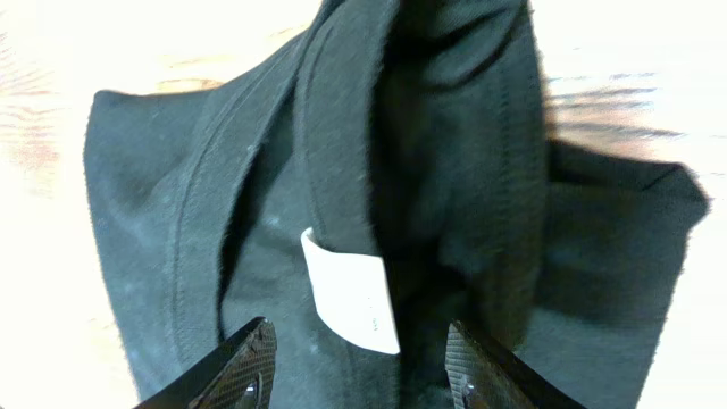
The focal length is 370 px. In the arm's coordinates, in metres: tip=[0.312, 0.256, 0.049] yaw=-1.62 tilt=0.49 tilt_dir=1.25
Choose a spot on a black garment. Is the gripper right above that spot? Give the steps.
Black garment: pixel (520, 225)
Spot straight below the gripper: (416, 267)
Offset right in the image ≈ 0.032 m
Offset up in the image ≈ 0.021 m
Image right, in the arm's axes = (cos(yaw), sin(yaw)) = (cos(-1.62), sin(-1.62)) = (-0.049, -0.999)
Image up, in the arm's axes = (-sin(yaw), cos(yaw)) = (0.999, -0.049)
Move = offset right · image right + offset up · image up = 0.032 · (-0.049, -0.999) + 0.021 · (0.999, -0.049) = (0.019, -0.033) m
Target = tip + move = (0.312, 0.256) + (0.019, -0.033) = (0.331, 0.223) m
Length of the move = √(0.019² + (-0.033)²) = 0.038 m
Lined up (within 0.02 m)? 0.038 ≥ 0.02, so no
